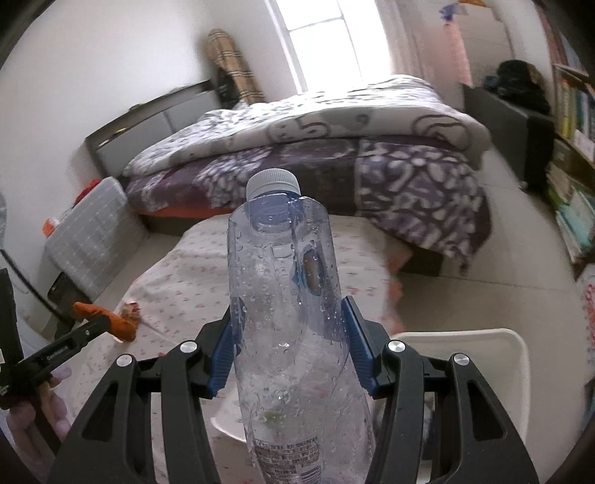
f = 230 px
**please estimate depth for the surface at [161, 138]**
Roughly 158.1 cm.

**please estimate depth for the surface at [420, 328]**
Roughly 48.3 cm.

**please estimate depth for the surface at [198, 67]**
Roughly 176.0 cm.

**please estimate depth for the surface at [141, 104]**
Roughly 135.8 cm.

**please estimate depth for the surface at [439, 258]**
Roughly 51.9 cm.

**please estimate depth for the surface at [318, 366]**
Roughly 8.5 cm.

